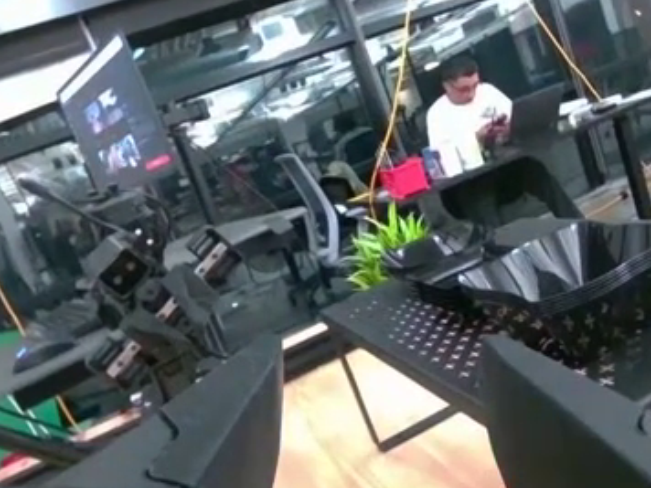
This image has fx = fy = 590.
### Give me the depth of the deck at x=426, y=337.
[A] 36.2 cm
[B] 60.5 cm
A

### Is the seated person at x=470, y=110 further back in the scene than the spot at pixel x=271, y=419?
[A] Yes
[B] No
A

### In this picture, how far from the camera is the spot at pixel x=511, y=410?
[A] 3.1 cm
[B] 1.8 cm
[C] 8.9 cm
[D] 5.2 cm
C

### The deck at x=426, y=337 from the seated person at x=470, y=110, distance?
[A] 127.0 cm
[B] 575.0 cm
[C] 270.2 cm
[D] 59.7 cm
C

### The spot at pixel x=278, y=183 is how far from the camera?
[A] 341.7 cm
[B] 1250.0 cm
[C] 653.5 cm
A

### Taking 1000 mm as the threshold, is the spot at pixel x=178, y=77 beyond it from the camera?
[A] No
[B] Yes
B

